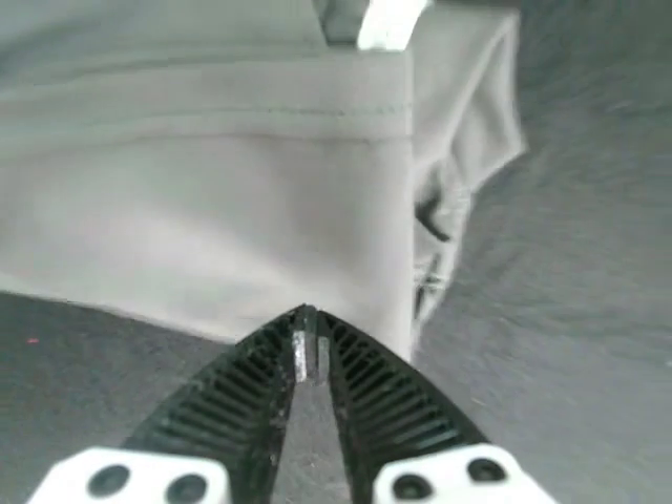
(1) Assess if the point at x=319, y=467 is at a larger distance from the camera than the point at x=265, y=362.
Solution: Yes
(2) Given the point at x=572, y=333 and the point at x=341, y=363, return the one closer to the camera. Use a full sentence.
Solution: Out of the point at x=572, y=333 and the point at x=341, y=363, closest to the camera is the point at x=341, y=363.
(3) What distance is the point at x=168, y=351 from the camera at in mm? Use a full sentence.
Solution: The range from the camera to the point at x=168, y=351 is 180 millimeters.
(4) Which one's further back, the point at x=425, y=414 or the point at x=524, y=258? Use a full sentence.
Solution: In this photo, of the point at x=425, y=414 and the point at x=524, y=258, the more distant one is the point at x=524, y=258.
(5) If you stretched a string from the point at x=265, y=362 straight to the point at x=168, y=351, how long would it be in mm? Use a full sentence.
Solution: distance from the point at x=265, y=362 to the point at x=168, y=351 is roughly 87 millimeters
